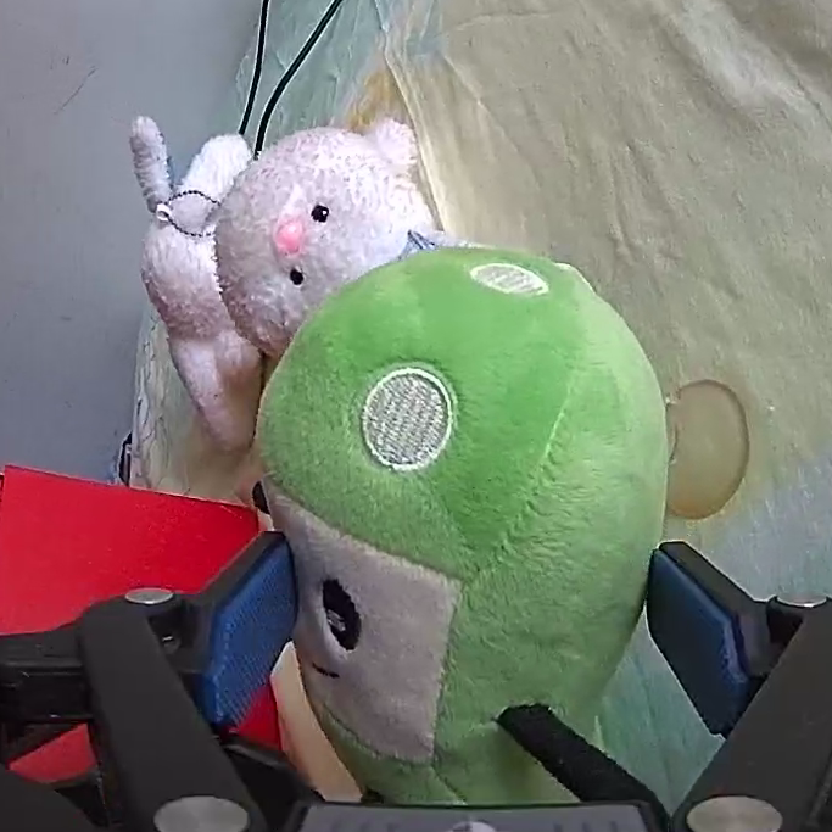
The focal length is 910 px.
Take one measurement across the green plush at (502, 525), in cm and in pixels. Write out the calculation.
Physical size ≈ 5.5 cm
Endpoints: (278, 525), (662, 525)
Size in the image = 662 − 278 = 384 px
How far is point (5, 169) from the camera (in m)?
0.732
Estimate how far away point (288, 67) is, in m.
0.560
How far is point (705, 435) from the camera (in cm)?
18.3
